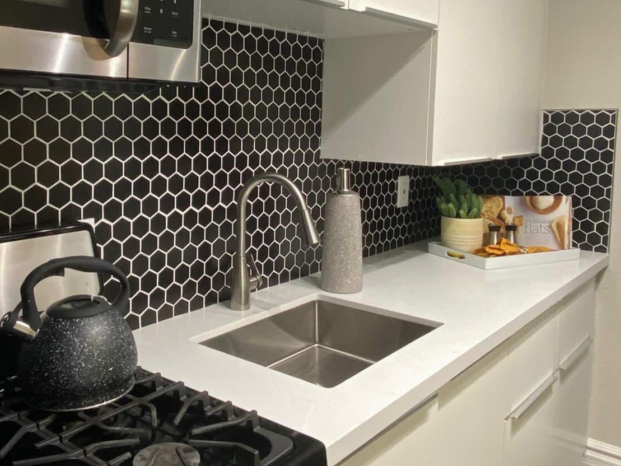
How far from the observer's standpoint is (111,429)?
91 cm

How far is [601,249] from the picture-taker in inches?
102

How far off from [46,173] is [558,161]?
2145 mm

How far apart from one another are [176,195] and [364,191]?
0.83m

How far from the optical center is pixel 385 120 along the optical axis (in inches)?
69.6

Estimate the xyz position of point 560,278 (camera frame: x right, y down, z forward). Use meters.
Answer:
(0.79, 0.14, 2.10)

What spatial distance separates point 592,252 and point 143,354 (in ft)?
6.49

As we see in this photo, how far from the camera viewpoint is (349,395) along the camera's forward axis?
112 cm

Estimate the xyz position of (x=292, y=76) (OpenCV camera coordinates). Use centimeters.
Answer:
(-5, -45, 175)

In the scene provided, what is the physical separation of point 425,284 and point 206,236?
697 millimetres

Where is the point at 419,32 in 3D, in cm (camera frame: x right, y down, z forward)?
(29, -54, 167)

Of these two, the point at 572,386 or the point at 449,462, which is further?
the point at 572,386

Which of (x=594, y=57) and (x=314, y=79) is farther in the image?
(x=594, y=57)

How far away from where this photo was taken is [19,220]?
3.71ft

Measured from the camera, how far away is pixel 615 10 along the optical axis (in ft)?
8.05

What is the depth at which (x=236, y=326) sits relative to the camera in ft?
4.77

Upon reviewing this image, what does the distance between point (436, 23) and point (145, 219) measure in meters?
0.92

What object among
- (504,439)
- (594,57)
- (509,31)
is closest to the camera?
(504,439)

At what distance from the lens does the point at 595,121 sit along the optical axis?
2.55m

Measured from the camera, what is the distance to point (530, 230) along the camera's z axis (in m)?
2.43

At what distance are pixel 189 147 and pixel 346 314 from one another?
0.60 meters

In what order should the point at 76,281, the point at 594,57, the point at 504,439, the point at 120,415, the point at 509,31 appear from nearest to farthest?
the point at 120,415 < the point at 76,281 < the point at 504,439 < the point at 509,31 < the point at 594,57

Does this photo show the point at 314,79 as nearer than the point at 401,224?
Yes
